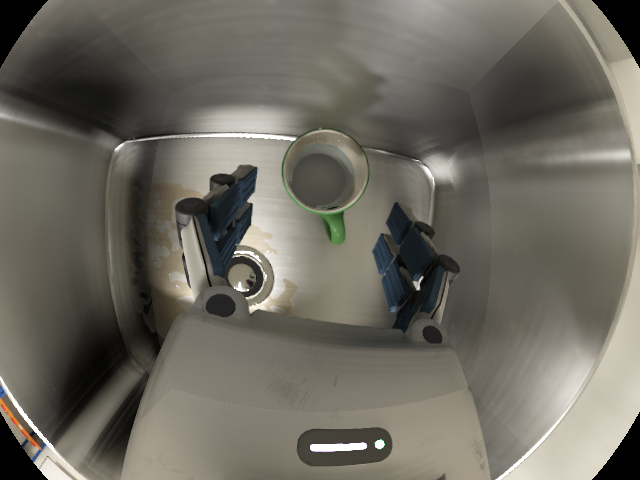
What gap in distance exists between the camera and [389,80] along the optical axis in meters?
0.123

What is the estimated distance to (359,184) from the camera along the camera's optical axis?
0.672 feet

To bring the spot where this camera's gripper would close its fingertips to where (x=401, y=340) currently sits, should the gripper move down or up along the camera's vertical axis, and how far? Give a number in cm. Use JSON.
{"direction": "down", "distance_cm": 4.3}

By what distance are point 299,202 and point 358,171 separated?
0.234 feet

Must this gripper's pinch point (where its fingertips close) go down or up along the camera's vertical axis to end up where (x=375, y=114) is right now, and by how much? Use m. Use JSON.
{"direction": "up", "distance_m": 0.106}

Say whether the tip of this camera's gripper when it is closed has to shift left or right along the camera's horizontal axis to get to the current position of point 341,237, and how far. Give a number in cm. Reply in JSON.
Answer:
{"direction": "right", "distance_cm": 2.1}

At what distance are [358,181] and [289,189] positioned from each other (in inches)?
2.80

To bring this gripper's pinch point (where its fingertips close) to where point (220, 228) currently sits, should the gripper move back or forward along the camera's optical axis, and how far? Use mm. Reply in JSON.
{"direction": "back", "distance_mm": 52}

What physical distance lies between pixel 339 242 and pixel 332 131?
0.108m

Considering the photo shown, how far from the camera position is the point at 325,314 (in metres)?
0.310

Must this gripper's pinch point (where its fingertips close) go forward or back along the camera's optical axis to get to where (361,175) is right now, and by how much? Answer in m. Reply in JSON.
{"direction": "forward", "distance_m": 0.054}

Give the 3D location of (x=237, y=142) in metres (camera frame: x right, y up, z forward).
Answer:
(-0.111, 0.131, 0.260)

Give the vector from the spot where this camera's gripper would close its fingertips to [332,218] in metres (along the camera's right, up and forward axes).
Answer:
(0.011, 0.006, 0.056)

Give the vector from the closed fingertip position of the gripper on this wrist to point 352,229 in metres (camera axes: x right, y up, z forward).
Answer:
(0.044, 0.000, 0.147)

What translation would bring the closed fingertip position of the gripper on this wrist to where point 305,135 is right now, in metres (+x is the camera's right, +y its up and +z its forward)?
(-0.013, 0.079, 0.031)

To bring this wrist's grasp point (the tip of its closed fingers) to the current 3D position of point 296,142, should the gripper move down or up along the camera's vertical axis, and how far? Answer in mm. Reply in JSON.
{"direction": "up", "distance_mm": 72}

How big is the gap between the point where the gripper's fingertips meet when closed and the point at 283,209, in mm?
144

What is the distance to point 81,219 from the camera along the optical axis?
7.44 inches

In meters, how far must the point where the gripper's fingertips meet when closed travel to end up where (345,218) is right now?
0.148

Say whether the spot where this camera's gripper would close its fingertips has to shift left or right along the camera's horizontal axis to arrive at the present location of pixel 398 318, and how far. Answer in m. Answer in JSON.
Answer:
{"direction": "right", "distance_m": 0.045}
